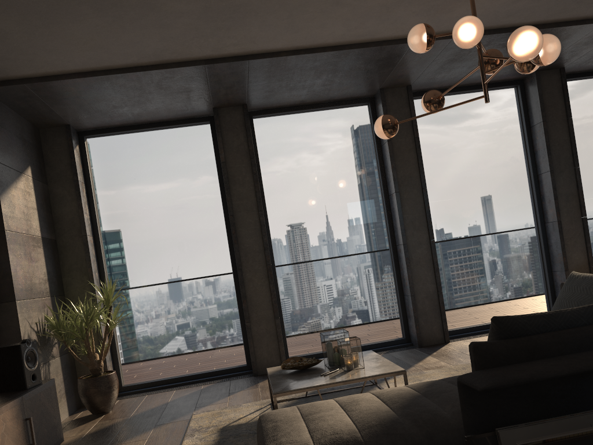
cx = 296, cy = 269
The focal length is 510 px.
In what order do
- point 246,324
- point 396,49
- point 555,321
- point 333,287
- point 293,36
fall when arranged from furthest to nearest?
point 333,287 > point 246,324 > point 396,49 > point 293,36 > point 555,321

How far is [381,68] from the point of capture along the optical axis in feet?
17.1

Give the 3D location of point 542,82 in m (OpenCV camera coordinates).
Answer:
(2.94, -2.23, 6.11)

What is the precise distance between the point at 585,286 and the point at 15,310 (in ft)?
14.6

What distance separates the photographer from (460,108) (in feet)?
20.6

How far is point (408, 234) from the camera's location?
5.91 m

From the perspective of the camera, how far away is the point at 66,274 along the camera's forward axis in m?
5.50

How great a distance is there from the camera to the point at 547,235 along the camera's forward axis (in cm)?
631

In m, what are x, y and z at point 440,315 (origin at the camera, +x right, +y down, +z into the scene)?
(1.67, 0.53, 5.94)

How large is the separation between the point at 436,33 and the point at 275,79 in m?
1.57

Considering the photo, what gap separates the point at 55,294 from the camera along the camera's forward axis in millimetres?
5223

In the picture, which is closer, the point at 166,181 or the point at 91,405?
the point at 91,405

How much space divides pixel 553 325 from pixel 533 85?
192 inches

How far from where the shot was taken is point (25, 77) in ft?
14.2

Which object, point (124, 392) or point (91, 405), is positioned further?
point (124, 392)

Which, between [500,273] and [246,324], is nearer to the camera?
[246,324]

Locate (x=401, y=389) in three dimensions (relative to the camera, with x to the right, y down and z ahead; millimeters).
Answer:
(576, 658, 2801)

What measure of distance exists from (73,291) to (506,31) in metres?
5.07

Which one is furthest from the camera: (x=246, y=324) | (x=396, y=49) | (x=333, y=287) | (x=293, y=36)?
(x=333, y=287)

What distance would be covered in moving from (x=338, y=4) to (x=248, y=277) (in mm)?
2910

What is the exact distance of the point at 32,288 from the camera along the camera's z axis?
15.3 feet

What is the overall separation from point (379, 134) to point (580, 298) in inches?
73.7

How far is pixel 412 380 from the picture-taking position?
436 cm
